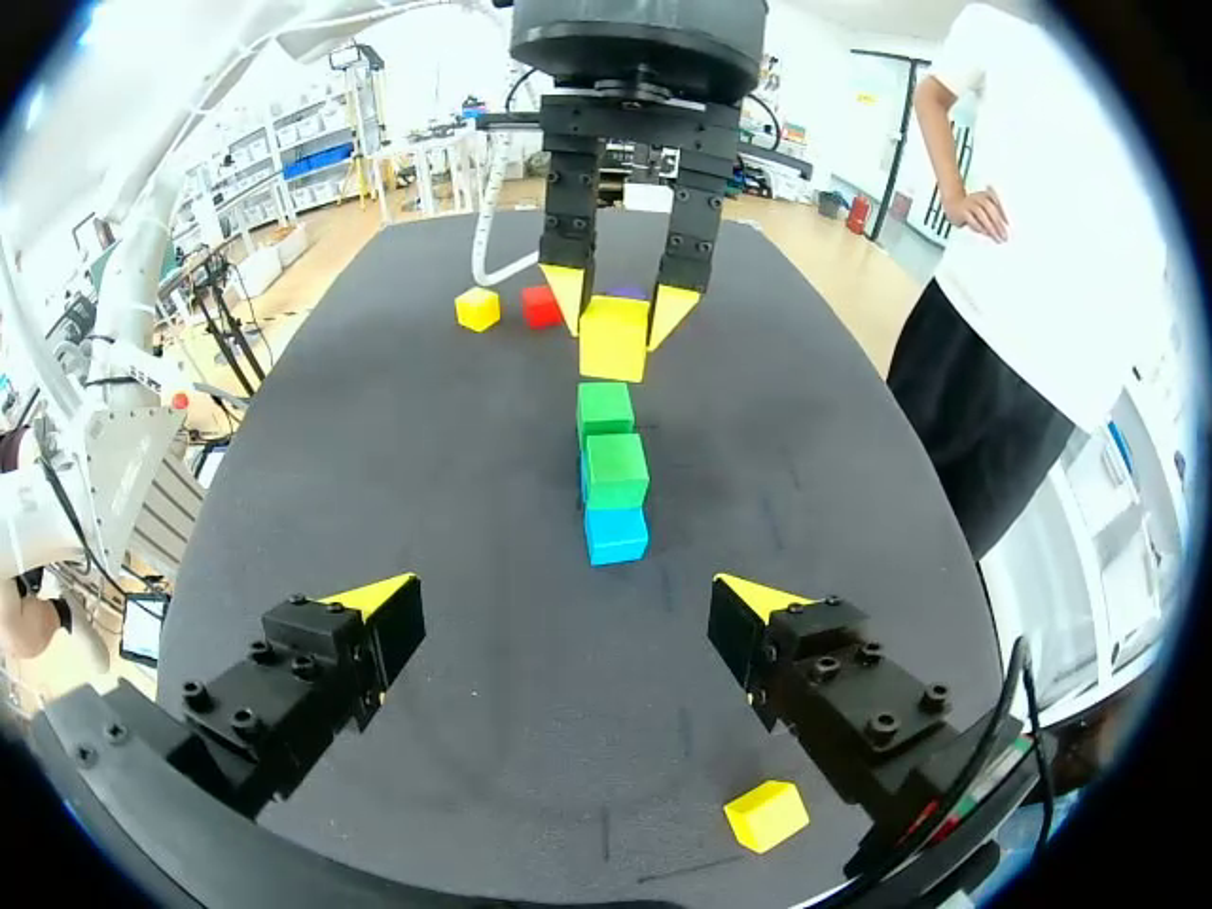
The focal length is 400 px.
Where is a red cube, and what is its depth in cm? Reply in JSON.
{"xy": [540, 311], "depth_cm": 36.2}
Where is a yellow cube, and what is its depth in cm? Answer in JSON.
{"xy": [612, 322], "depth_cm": 17.9}
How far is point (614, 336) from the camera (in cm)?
18.0
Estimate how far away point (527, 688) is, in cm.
18.2
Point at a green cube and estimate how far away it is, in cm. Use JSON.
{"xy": [616, 468], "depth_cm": 20.3}
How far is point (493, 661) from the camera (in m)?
0.191
